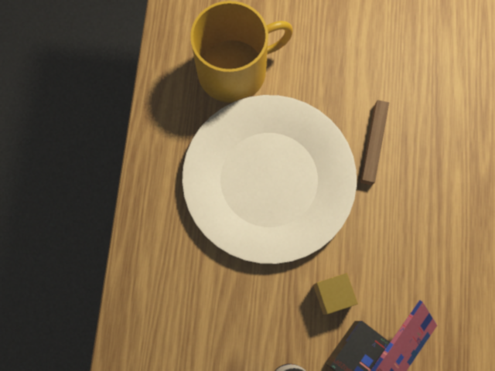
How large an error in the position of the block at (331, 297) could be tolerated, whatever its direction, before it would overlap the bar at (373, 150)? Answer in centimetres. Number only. 11.7
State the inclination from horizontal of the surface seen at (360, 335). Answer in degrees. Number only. 0
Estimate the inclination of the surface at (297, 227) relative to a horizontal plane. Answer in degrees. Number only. 21
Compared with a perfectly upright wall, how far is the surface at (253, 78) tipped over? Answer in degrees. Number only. 0
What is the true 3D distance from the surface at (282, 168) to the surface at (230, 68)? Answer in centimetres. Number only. 14.9
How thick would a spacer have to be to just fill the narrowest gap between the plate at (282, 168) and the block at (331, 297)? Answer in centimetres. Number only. 3.3
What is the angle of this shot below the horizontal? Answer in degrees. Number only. 76
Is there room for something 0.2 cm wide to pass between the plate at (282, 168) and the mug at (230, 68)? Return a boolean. true
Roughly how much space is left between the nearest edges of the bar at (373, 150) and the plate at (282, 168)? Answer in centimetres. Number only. 0.8
